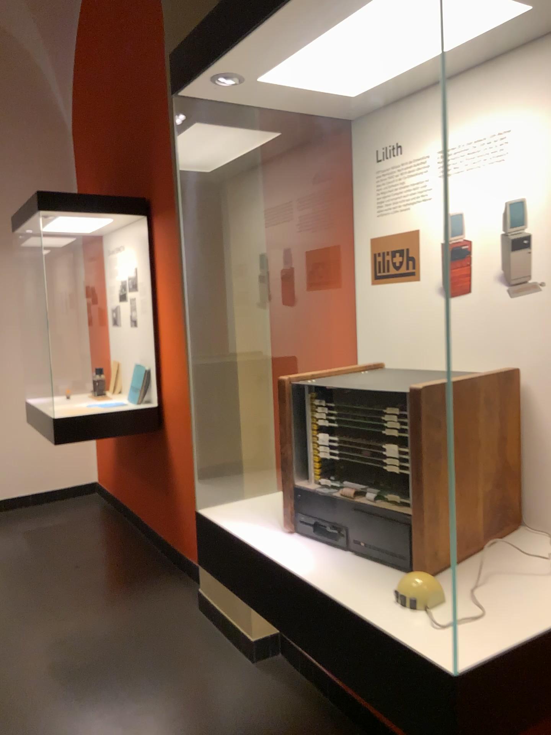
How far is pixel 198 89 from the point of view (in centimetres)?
148

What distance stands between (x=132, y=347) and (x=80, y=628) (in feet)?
5.63

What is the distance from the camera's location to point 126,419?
11.5 feet

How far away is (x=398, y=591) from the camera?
1114 mm

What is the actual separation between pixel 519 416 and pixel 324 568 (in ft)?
1.89

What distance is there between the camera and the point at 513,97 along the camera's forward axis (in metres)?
0.86

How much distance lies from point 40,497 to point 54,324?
1344 mm

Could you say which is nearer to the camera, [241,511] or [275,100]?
[275,100]

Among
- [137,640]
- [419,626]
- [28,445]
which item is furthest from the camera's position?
[28,445]

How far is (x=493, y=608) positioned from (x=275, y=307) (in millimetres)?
1379

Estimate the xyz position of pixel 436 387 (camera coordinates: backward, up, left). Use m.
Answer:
(-1.20, -0.05, -0.32)

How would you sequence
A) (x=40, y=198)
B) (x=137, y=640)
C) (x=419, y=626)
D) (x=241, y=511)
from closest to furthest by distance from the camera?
(x=419, y=626)
(x=241, y=511)
(x=137, y=640)
(x=40, y=198)

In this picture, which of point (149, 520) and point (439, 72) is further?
point (149, 520)

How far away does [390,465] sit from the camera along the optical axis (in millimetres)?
1312

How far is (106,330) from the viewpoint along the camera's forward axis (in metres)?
4.28

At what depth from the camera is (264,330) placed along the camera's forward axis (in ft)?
7.95

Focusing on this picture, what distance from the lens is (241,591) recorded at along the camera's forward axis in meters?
1.49

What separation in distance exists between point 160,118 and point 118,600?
2465 mm

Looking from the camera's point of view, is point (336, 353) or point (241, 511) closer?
point (241, 511)

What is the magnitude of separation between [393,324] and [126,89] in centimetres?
277

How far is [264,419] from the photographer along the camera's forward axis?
2412mm

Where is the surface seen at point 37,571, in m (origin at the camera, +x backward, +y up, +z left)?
(-3.47, -1.19, 1.34)

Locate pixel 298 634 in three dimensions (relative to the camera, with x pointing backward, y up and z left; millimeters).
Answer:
(-1219, -545, -48)
